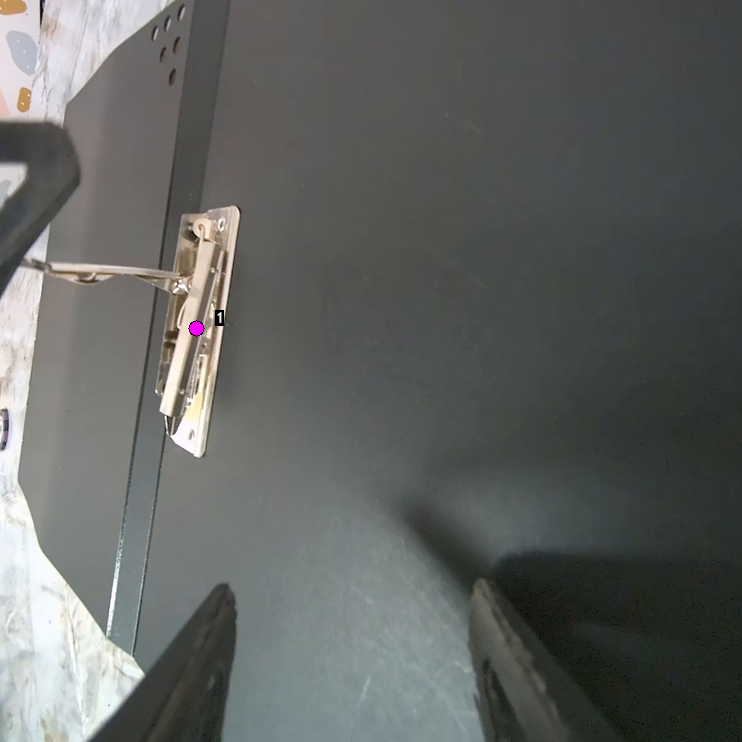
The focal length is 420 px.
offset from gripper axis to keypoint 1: 0.065 m to the left, then 0.021 m up
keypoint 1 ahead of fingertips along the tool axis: 0.105 m
